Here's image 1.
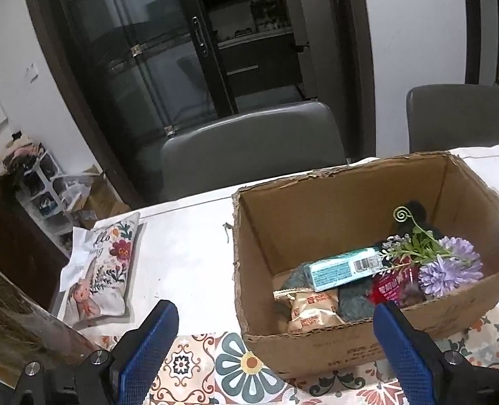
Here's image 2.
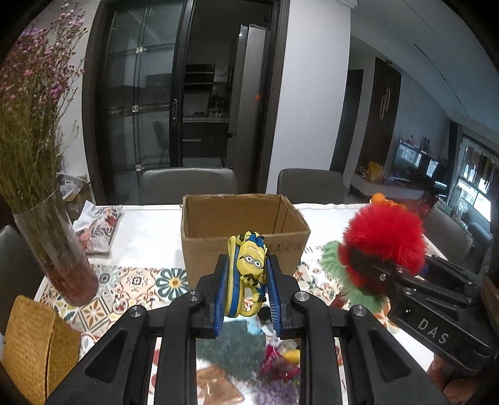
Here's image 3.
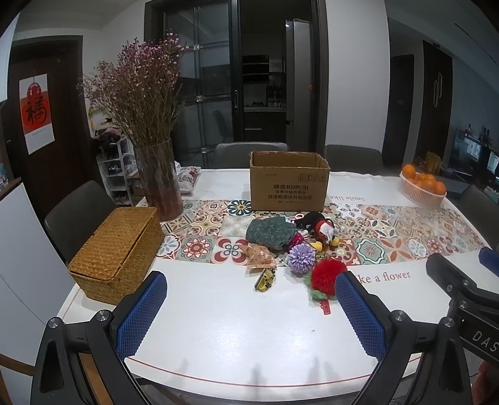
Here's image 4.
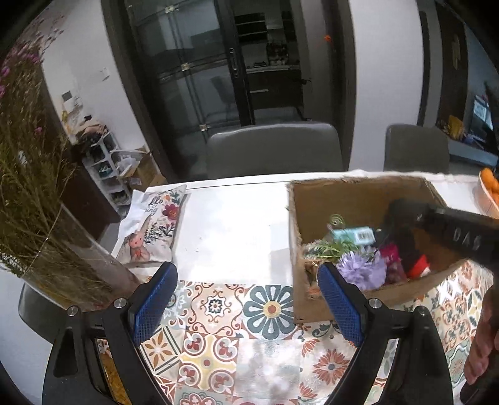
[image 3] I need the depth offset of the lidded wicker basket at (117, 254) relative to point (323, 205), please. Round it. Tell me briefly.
Looks like -11 inches.

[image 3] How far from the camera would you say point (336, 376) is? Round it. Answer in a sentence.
The camera is 9 inches from point (336, 376).

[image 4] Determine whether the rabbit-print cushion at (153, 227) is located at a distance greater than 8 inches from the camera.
Yep.

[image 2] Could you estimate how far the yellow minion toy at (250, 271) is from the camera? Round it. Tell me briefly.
4 inches from the camera.

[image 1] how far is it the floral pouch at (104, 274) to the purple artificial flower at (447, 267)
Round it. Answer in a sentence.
It's about 18 inches.

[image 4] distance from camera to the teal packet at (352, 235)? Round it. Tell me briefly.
Maybe 9 inches.

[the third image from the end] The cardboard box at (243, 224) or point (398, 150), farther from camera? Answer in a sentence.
Point (398, 150) sits farther back.

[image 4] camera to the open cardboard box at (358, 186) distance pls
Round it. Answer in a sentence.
The depth is 9 inches.

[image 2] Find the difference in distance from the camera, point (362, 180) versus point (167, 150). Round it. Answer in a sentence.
Point (362, 180) is 40 inches farther back.

